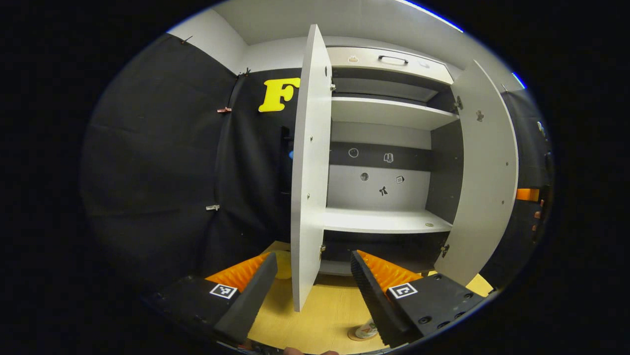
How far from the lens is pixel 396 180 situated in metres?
0.504

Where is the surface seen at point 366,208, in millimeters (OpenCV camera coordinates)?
(179, 120, 518)

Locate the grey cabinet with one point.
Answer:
(384,219)

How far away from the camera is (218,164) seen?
2.462 feet

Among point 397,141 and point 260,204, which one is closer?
point 397,141

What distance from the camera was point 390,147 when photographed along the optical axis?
19.68 inches

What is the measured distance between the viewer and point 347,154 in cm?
52.2

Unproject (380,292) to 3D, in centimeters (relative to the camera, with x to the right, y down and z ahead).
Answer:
(3.9, 7.7, 6.4)

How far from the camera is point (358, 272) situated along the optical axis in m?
0.104

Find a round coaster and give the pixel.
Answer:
(353, 336)

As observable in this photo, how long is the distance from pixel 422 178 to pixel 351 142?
0.304m

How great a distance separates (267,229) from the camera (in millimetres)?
751

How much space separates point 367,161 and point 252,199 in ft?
1.900

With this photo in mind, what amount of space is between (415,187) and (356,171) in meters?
0.236

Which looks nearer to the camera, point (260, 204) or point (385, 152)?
point (385, 152)

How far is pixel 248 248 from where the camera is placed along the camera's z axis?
0.768 m

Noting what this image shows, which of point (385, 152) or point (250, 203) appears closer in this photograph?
point (385, 152)

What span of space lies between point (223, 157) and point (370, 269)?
0.864 metres

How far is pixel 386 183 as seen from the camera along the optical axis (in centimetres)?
51.0
